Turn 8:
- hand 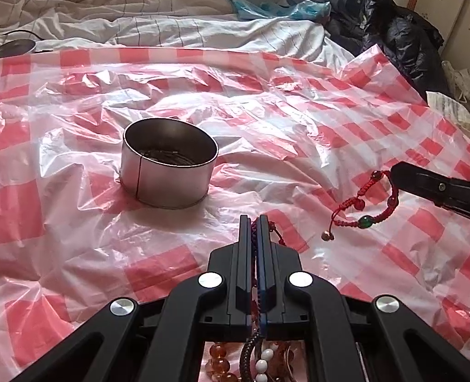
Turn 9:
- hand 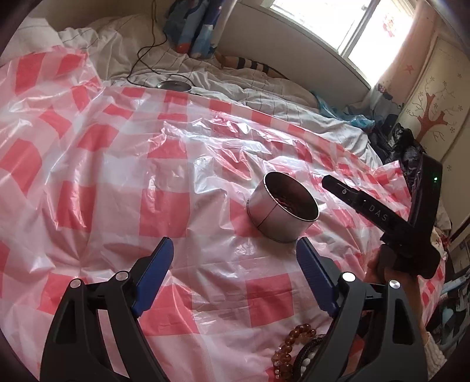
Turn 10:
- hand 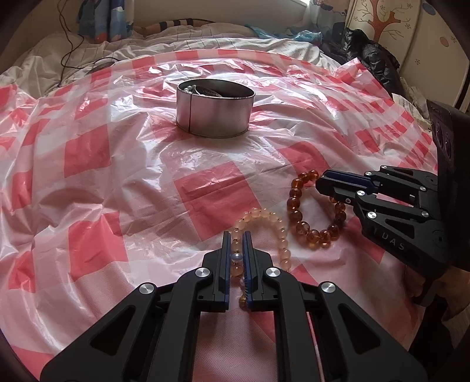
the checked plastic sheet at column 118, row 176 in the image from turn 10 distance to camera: 5.6 in.
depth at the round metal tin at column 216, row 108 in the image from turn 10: 7.0 in.
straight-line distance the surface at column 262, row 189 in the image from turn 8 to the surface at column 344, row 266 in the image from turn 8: 4.9 in.
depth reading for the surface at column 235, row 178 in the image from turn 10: 6.1 in.
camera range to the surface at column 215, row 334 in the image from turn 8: 2.8 in.
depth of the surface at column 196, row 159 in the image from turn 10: 6.4 in.
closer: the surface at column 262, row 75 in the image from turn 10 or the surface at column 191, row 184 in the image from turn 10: The surface at column 191, row 184 in the image from turn 10.
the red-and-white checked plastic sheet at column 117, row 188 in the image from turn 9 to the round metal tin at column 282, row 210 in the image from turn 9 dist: 7.6 in.
